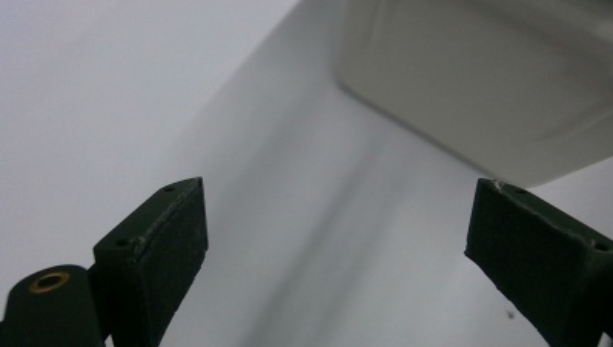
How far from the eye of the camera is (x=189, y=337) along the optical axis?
19.3 centimetres

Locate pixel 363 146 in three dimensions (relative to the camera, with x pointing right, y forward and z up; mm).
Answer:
(40, 232, 19)

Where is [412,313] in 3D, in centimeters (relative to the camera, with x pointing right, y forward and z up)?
(6.4, 20.0, -8.5)

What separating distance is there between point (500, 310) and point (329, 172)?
0.135 meters

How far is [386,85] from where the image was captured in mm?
211

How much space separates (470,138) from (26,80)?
0.315 m

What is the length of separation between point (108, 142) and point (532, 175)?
0.909 ft

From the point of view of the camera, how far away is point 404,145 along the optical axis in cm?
23.3

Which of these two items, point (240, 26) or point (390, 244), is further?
point (240, 26)

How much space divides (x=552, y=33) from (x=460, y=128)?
7.8 centimetres

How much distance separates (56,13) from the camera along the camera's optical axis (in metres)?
0.273

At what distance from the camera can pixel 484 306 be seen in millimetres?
202

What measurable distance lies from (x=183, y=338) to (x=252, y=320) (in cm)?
4.1

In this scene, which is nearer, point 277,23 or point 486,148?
point 486,148

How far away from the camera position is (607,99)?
13.9cm

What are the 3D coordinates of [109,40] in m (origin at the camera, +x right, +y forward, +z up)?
(-0.155, 0.262, 0.105)

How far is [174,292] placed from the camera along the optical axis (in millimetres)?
78

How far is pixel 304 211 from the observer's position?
0.218 metres

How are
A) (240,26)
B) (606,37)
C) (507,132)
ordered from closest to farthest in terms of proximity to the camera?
(606,37)
(507,132)
(240,26)

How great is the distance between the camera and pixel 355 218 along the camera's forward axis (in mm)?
217

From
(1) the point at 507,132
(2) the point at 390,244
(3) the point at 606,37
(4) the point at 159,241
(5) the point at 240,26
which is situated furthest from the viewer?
(5) the point at 240,26

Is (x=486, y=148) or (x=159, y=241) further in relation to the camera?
(x=486, y=148)

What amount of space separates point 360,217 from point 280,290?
68mm
